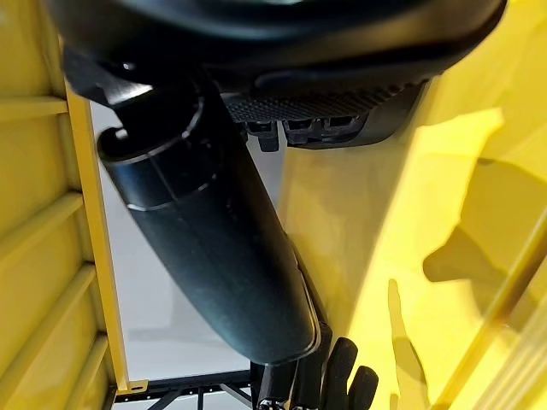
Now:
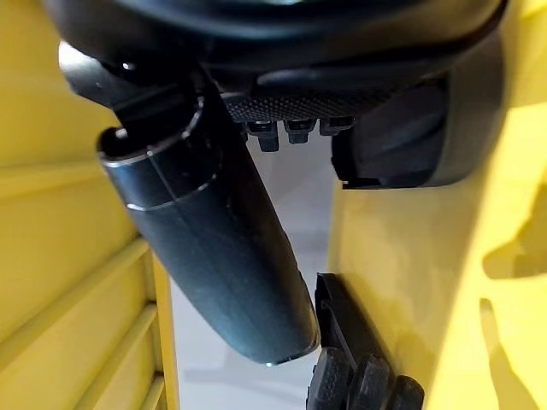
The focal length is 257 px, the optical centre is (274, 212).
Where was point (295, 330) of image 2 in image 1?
on the gripper
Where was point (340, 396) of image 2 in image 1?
hidden
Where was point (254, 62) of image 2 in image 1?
on the gripper
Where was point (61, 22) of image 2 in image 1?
on the gripper
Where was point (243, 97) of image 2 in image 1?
on the gripper
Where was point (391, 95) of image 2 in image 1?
on the gripper
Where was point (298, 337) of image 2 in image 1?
on the gripper
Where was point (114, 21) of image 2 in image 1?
on the gripper
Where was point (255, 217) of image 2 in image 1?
on the gripper
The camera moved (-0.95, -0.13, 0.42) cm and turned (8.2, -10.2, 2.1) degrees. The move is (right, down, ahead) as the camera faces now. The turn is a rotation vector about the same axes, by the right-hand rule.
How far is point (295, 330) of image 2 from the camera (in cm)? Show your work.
Match in image 1: it moves with the camera, so can't triangulate
Depth ≈ 9.0 cm
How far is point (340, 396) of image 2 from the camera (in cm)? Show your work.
Match in image 1: hidden, so can't triangulate
Depth ≈ 14.6 cm
